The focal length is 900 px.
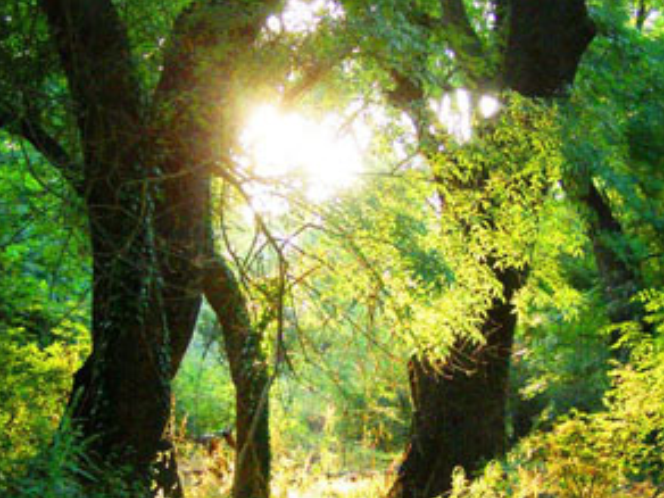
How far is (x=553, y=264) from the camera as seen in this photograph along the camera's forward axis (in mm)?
7305

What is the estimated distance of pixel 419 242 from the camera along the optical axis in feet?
17.6

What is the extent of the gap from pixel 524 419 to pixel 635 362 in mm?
9662

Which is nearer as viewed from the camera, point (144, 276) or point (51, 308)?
point (144, 276)

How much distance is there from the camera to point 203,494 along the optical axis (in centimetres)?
820

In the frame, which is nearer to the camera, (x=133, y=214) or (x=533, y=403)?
(x=133, y=214)

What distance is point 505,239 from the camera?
6.34 meters

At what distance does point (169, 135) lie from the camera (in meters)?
5.47

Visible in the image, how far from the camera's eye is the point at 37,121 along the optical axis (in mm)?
5217

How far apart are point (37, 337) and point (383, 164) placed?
9.68 ft

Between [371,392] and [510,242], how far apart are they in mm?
1505

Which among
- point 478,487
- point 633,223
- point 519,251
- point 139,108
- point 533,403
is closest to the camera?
point 478,487

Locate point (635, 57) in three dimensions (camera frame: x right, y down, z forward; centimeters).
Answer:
(322, -202, 970)

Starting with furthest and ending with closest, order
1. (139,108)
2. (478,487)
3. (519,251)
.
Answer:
(519,251), (139,108), (478,487)

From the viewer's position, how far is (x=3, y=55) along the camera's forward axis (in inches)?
191

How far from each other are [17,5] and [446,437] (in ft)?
15.7

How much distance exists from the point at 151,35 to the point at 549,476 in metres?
3.90

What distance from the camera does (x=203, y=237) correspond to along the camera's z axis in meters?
6.05

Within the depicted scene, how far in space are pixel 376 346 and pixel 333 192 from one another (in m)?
0.91

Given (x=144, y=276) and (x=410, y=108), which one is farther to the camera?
(x=410, y=108)

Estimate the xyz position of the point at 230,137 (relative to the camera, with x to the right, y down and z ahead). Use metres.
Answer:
(-0.62, -0.68, 5.55)

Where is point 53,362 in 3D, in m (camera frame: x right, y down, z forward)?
(-1.95, 0.80, 6.23)

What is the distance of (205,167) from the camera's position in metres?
5.38
